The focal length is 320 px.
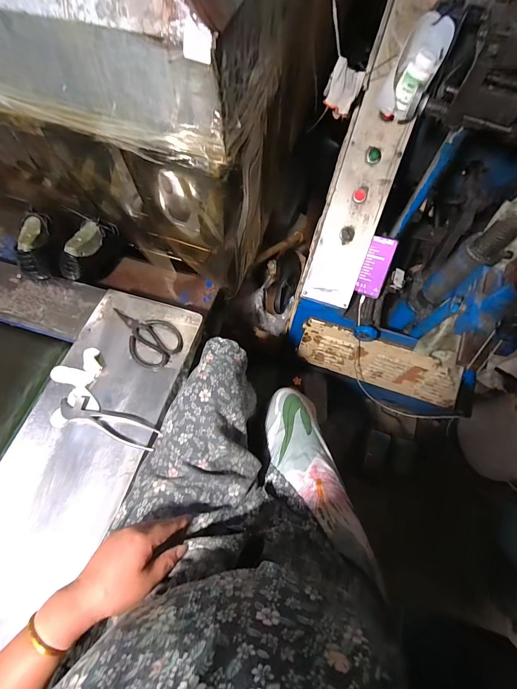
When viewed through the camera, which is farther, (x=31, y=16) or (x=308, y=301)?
(x=308, y=301)

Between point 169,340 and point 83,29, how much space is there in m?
0.447

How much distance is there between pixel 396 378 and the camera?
1064 mm

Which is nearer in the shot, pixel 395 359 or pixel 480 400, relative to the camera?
pixel 395 359

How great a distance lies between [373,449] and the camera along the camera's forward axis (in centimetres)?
124.5

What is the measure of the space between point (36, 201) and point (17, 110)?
1.168 ft

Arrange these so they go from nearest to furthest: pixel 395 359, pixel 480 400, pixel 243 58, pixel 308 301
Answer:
pixel 243 58, pixel 308 301, pixel 395 359, pixel 480 400

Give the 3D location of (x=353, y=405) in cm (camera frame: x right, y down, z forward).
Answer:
(38.7, 25.0, 132.4)

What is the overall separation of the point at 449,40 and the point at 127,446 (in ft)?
3.108

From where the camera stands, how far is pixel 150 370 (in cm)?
62.4

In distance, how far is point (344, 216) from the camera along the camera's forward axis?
79.5cm

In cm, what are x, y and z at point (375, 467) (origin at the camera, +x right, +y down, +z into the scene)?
(44.1, 46.5, 122.4)

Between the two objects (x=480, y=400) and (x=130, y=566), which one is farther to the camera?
(x=480, y=400)

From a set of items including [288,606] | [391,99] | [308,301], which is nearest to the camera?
[288,606]

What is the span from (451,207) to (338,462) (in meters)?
0.975

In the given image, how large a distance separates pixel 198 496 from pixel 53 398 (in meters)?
0.328

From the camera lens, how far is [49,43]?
0.400 metres

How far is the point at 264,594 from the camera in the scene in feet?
0.955

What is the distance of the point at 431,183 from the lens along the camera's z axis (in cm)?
68.5

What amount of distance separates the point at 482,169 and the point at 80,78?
937 millimetres

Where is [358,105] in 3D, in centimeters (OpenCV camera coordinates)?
(23.1, -55.4, 75.3)

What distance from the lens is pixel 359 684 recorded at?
206 millimetres

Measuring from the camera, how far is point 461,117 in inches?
21.35
